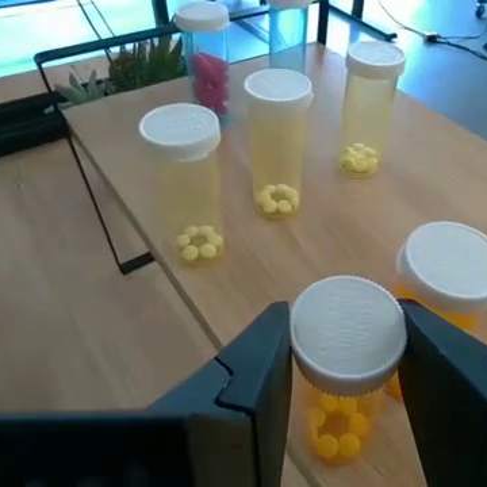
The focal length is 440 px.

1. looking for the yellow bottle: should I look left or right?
Right
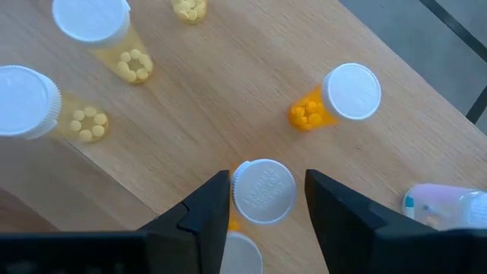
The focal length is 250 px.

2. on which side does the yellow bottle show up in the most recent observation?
Right
